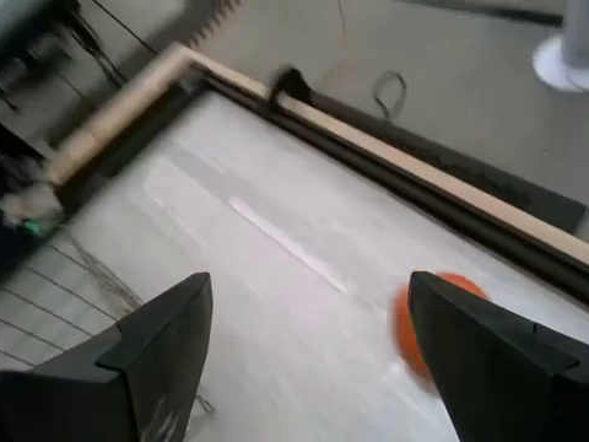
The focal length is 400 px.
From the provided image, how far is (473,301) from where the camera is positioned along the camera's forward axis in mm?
87

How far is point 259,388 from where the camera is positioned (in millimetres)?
339

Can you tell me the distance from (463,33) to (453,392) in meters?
1.88

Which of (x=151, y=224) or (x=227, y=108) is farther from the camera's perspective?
(x=227, y=108)

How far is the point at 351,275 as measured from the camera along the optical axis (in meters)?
0.36

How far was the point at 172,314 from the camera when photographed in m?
0.08

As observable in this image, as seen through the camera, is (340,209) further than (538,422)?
Yes

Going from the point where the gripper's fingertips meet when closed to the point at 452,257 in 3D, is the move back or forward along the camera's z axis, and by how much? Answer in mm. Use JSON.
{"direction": "forward", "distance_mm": 234}

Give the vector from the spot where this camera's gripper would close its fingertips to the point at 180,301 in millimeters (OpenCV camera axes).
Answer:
(-29, -2, -24)

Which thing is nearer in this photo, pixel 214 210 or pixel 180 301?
pixel 180 301

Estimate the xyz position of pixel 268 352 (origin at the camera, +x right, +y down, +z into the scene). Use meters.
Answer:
(-0.024, 0.116, 0.352)

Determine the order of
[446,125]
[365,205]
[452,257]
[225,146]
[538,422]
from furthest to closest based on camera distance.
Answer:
[446,125] > [225,146] > [365,205] > [452,257] > [538,422]

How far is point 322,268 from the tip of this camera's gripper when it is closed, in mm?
270

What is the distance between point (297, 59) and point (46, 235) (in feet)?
5.46

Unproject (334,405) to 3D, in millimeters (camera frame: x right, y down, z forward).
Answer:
(31, 144, 313)

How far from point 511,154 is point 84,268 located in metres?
1.30

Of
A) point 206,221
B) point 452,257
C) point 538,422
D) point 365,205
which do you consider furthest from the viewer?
point 206,221

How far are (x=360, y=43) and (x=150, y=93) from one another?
148.4cm

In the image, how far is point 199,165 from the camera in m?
0.51

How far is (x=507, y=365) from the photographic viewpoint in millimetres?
69

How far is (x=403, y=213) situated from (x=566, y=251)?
12.8 centimetres

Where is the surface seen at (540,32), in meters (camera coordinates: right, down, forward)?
(0.909, -0.698, 1.531)

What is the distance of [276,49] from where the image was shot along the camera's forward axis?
2058 mm

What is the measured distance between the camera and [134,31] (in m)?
2.35

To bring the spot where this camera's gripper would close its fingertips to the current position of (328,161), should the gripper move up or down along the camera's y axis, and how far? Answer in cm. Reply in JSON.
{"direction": "up", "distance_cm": 8.4}

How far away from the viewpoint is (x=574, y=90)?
1366 mm

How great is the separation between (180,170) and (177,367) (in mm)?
464
